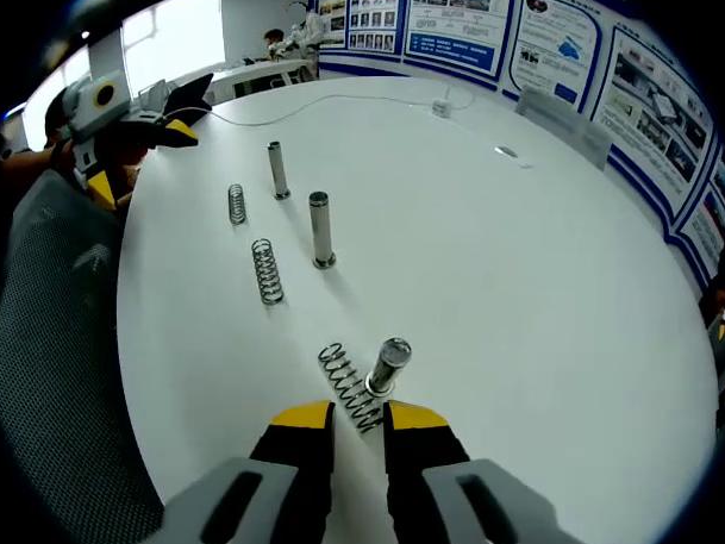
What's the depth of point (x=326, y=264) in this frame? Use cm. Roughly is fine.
18 centimeters
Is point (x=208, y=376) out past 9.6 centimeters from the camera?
Yep
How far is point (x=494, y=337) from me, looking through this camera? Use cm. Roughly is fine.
15 centimeters
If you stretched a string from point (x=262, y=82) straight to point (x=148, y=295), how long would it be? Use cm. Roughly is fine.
255 centimeters
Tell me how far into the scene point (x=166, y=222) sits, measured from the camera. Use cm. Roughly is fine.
21 centimeters
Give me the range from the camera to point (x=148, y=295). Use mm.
155 millimeters
